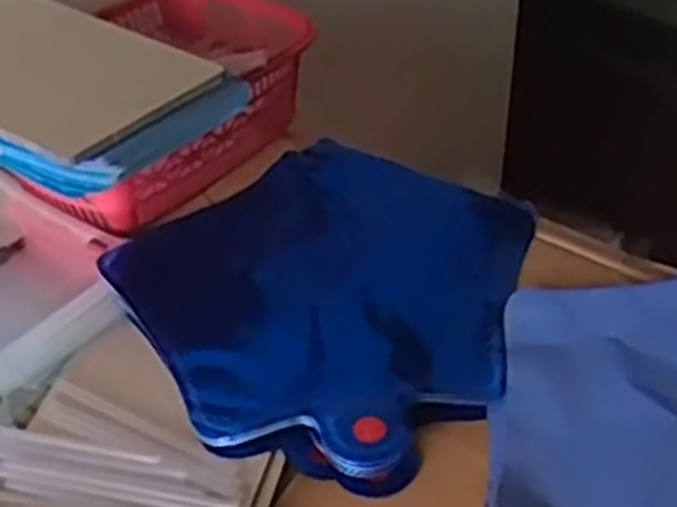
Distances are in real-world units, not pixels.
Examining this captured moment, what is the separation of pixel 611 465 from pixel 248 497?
0.179 metres

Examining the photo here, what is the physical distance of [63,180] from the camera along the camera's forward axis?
54.2cm

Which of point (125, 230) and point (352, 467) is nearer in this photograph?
point (352, 467)

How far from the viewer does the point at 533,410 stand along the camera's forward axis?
49.3 cm

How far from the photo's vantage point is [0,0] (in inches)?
25.99

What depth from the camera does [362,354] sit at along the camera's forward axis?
513 mm

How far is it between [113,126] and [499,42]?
32.84 inches

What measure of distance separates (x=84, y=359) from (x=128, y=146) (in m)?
0.118

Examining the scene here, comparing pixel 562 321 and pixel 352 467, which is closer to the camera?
pixel 352 467

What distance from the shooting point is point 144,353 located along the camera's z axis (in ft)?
1.763

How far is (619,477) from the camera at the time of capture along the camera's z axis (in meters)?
0.458

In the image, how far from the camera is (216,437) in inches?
18.96

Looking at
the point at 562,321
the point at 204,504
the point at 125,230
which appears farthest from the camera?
the point at 125,230

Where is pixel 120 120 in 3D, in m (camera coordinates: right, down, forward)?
(-0.110, -0.068, 0.523)

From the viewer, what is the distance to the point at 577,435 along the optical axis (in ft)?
1.570

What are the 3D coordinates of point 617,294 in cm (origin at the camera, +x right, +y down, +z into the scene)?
(17.0, 2.5, 56.4)

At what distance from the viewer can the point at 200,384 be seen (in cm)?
50.5

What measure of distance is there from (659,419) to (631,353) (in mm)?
48

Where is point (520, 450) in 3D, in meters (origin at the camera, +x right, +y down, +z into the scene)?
(0.092, 0.100, 0.471)

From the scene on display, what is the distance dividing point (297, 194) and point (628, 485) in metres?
0.315

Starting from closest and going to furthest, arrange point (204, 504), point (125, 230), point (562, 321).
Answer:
point (204, 504), point (562, 321), point (125, 230)

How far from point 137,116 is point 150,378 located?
13.8cm

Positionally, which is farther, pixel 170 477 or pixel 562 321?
pixel 562 321
